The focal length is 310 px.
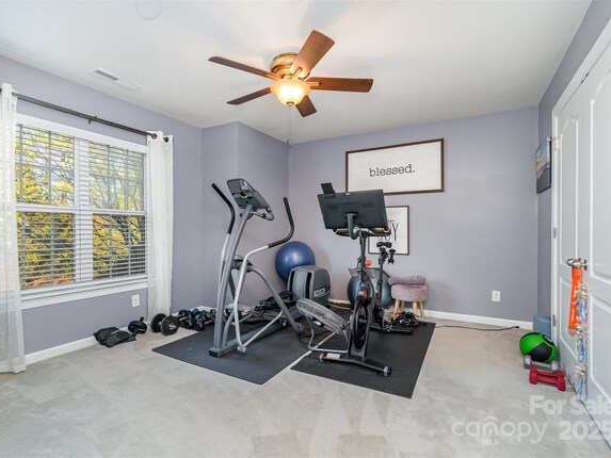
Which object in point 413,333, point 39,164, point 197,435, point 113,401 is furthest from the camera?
point 413,333

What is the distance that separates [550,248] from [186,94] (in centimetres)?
404

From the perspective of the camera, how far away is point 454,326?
3.77 m

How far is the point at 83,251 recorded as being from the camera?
3102 millimetres

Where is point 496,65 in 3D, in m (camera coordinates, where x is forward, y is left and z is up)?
(2.82, -1.70, 1.46)

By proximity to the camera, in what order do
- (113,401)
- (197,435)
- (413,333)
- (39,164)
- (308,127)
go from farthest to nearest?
1. (308,127)
2. (413,333)
3. (39,164)
4. (113,401)
5. (197,435)

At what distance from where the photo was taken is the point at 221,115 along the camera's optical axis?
397 centimetres

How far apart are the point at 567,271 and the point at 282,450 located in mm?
2491

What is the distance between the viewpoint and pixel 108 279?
10.8 feet

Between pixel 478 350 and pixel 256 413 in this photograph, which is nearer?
pixel 256 413

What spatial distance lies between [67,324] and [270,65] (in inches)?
121

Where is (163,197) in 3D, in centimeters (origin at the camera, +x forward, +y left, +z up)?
(367, 170, 37)

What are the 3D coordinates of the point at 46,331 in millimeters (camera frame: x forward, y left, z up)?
(2773, 2358, -935)

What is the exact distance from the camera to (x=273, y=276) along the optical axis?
4821 mm

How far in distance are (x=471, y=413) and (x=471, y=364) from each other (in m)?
0.81

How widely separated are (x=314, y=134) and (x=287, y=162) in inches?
28.6

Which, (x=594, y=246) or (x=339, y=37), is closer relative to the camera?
(x=594, y=246)

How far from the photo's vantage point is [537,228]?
3.67 meters

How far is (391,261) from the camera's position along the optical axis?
12.7 feet

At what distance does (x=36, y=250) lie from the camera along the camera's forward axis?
272 cm

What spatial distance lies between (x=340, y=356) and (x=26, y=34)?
11.6ft

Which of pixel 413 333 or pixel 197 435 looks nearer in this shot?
pixel 197 435

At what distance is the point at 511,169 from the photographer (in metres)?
3.84
